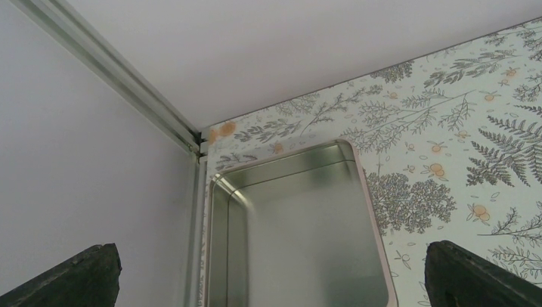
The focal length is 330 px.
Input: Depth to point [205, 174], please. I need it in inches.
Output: 21 inches
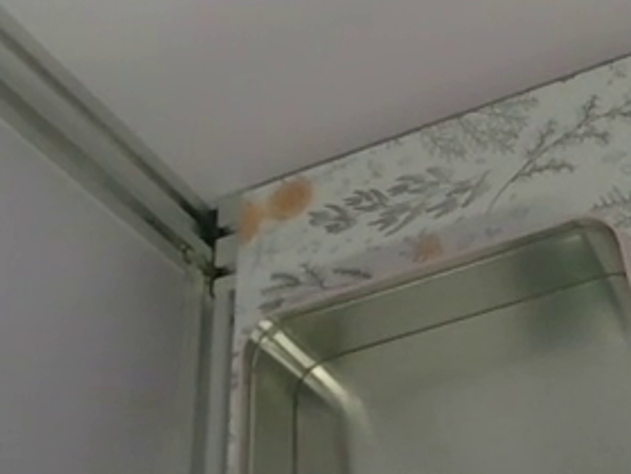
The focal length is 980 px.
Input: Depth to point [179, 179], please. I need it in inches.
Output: 24 inches
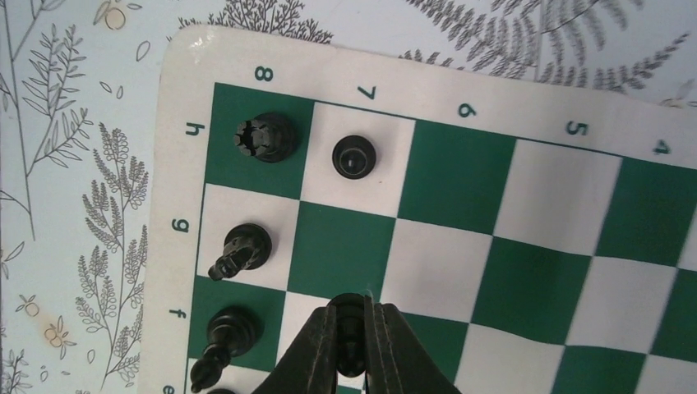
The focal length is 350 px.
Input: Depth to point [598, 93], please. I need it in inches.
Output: 5 inches
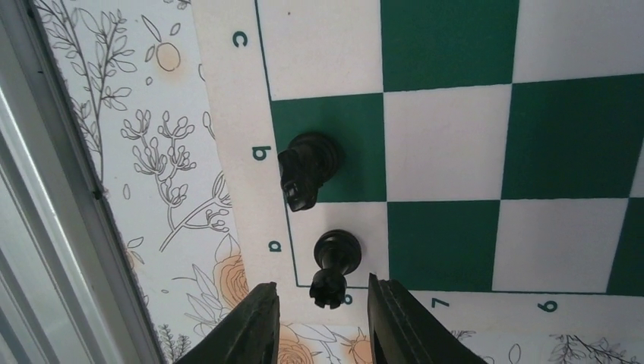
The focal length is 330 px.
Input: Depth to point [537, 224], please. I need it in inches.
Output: 4 inches
